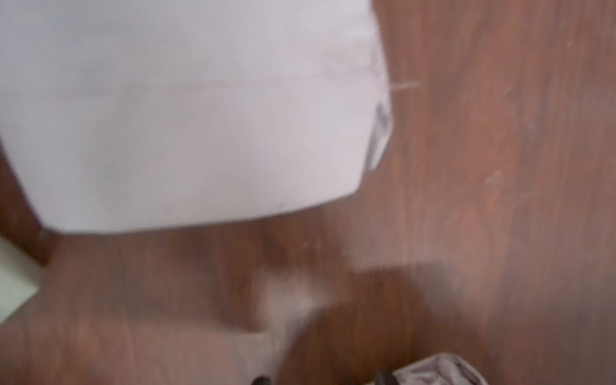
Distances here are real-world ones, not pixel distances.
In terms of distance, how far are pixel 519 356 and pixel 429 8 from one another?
11.6 cm

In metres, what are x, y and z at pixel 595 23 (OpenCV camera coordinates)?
(0.080, -0.044, 0.094)

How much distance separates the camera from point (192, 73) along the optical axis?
84 millimetres

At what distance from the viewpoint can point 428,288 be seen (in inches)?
4.48

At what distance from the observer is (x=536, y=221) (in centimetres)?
11.1

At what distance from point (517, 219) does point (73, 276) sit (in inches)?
5.14

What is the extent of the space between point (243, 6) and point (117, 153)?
44 millimetres

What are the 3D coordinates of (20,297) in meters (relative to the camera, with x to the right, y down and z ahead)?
(-0.065, 0.022, 0.085)

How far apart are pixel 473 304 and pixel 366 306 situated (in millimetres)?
37

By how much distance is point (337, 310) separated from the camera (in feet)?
0.370

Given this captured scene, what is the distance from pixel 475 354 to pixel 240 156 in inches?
4.08

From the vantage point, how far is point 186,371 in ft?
0.372

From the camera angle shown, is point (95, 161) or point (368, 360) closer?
point (95, 161)

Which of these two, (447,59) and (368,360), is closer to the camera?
(447,59)

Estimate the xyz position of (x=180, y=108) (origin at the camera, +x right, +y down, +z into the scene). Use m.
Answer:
(-0.030, -0.019, 0.086)

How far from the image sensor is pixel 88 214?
0.307 ft

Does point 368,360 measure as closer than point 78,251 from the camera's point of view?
No

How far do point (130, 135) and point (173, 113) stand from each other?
11 millimetres

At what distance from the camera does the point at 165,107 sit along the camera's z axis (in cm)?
8.6

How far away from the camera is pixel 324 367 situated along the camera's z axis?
0.118 meters

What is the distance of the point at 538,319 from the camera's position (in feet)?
0.403
